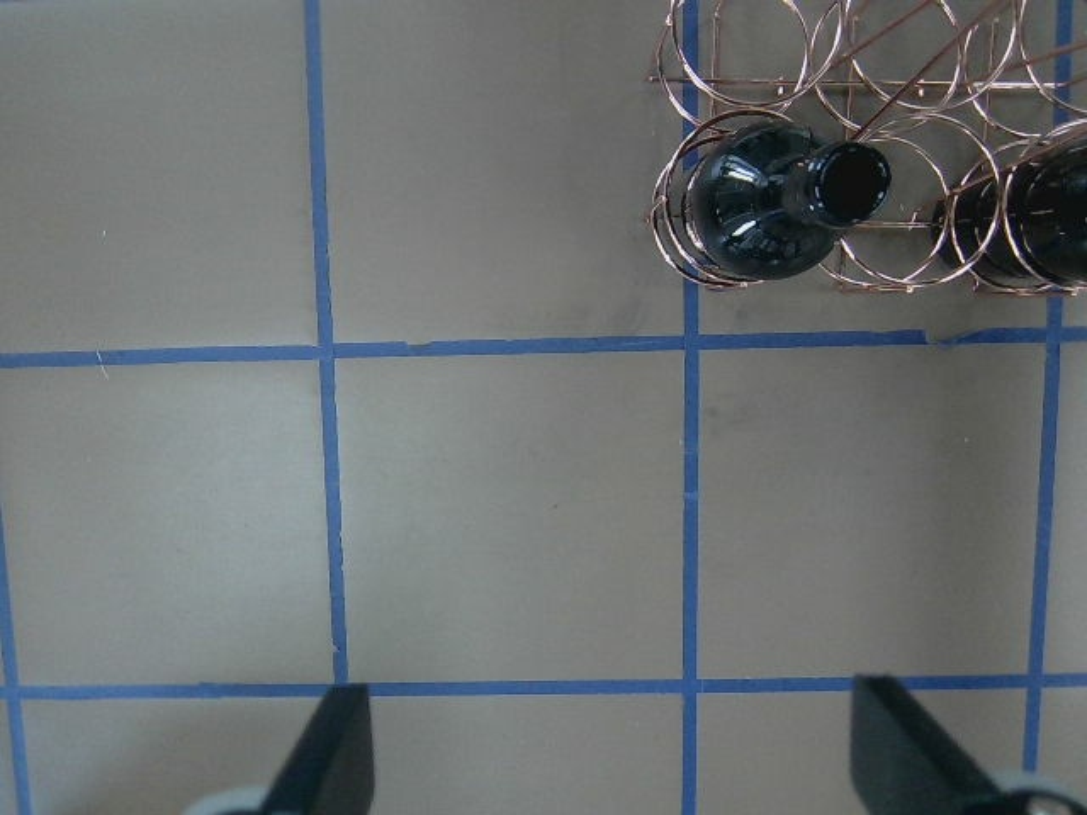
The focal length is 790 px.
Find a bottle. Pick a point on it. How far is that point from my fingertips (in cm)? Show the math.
Where the fingertips would meet: pixel (604, 692), depth ≈ 16.0 cm
Bottle: pixel (775, 194), depth ≈ 32.6 cm
Forward = object depth - fingertip depth = 32.6 - 16.0 = 16.6 cm
Right of the fingertips ≈ 8.2 cm
Down from the fingertips ≈ -14.6 cm
Distance = √(forward² + right² + down²) = √(16.6² + 8.2² + (-14.6)²) = 23.6 cm
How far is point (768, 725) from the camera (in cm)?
55.5
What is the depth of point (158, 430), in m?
0.543
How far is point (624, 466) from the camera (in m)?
0.537
